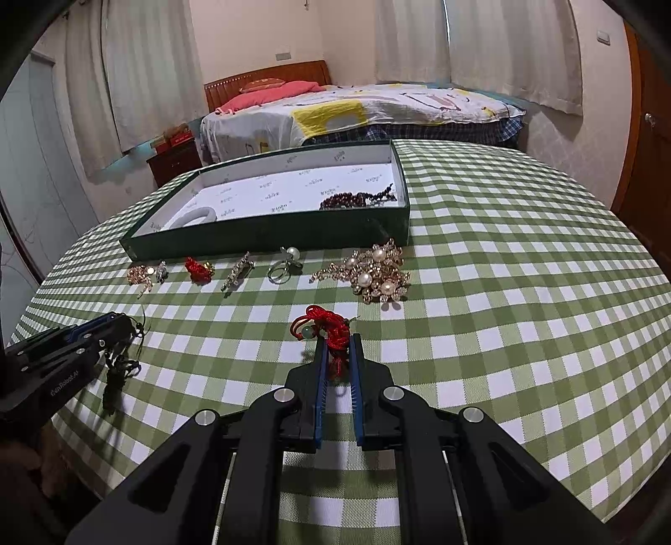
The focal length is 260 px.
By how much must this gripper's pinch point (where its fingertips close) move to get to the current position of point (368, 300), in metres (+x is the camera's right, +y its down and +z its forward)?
(0.018, -0.024, 0.034)

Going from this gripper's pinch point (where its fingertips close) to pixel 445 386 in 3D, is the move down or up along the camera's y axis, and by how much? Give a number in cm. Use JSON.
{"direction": "down", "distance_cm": 1.8}

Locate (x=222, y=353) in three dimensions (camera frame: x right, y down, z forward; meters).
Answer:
(-0.074, 0.046, 0.148)

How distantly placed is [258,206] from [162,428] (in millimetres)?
253

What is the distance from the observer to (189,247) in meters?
0.23

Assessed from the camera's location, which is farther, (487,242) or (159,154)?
(159,154)

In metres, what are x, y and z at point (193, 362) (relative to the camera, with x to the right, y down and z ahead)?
(-0.095, 0.054, 0.144)

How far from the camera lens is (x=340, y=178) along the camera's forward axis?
31.6 cm

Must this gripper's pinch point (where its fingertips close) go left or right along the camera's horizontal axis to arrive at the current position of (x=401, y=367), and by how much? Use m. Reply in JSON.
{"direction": "right", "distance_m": 0.032}

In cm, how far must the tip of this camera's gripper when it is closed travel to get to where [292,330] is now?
2.8

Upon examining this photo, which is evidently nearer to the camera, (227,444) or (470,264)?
(227,444)

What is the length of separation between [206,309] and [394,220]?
157mm

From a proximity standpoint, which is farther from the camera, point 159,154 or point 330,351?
point 159,154

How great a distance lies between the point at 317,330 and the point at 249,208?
220mm

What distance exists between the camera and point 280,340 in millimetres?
151

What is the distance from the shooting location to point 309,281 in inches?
7.30

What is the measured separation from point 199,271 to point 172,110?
252.3 cm

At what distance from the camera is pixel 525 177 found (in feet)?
0.97

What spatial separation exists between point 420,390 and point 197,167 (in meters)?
2.41

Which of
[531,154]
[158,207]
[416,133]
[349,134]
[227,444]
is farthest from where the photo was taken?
[531,154]

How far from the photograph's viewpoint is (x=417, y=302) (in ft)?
0.52

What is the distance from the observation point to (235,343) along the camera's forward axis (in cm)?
15.2

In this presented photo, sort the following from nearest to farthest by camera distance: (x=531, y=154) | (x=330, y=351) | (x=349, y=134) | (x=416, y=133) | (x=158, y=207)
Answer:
(x=330, y=351) < (x=158, y=207) < (x=349, y=134) < (x=416, y=133) < (x=531, y=154)

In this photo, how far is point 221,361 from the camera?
0.14m

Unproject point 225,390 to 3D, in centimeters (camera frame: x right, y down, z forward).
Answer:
(-6.5, 6.3, 12.8)

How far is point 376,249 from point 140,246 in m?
0.26

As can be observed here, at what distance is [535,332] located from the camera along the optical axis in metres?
0.12
